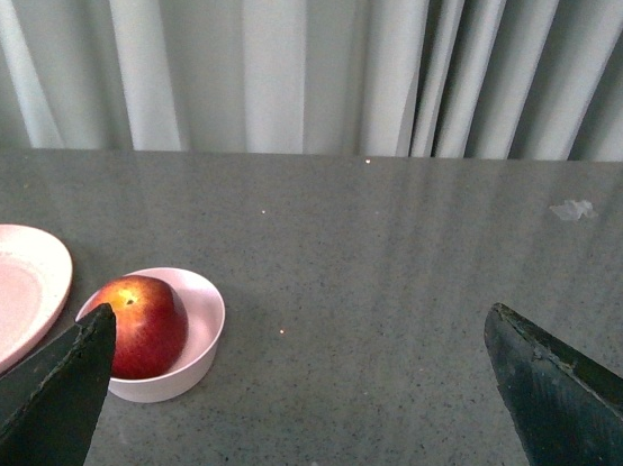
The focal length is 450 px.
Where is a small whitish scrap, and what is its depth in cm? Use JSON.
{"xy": [571, 210], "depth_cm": 57.8}
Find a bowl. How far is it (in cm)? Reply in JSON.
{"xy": [201, 300], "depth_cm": 40.6}
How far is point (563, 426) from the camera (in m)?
0.08
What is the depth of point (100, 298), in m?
0.35
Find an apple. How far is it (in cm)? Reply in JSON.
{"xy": [152, 318], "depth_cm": 33.5}
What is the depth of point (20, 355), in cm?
37.0
